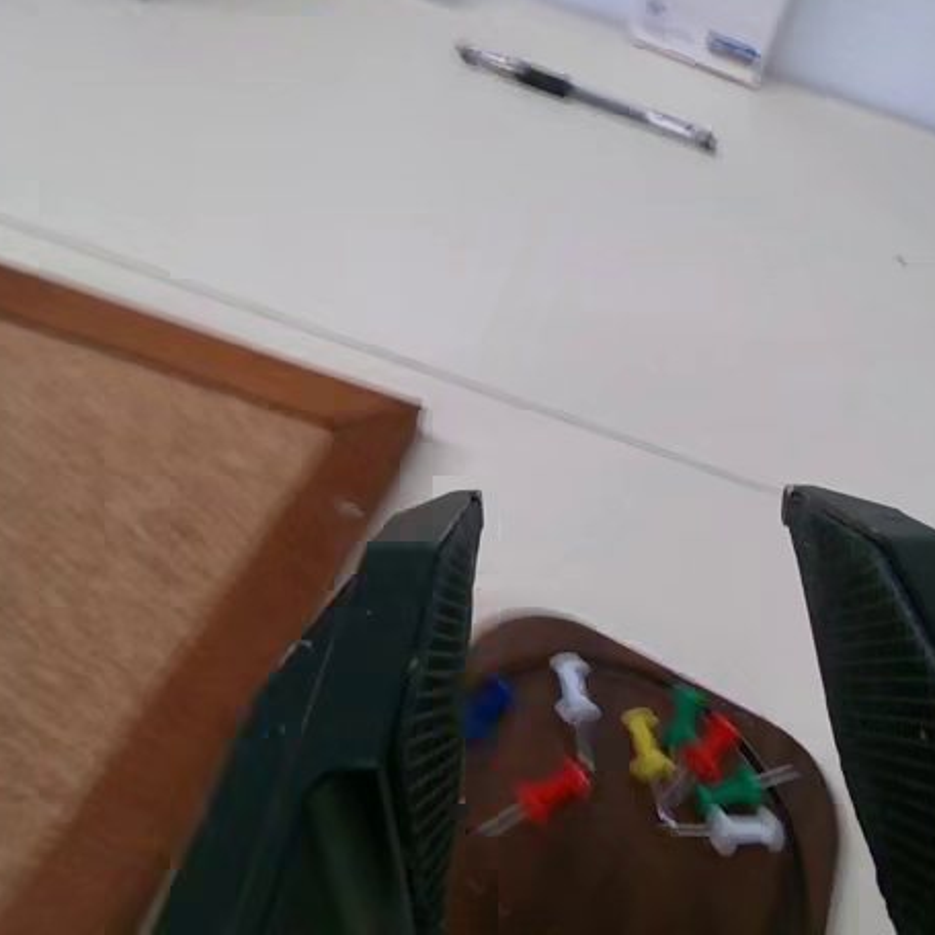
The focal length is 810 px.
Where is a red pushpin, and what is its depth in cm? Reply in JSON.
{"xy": [538, 796], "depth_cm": 16.3}
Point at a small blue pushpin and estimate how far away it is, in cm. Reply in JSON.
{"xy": [493, 698], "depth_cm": 17.5}
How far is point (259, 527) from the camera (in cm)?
19.0
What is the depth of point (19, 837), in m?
0.135
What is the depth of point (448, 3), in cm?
52.4
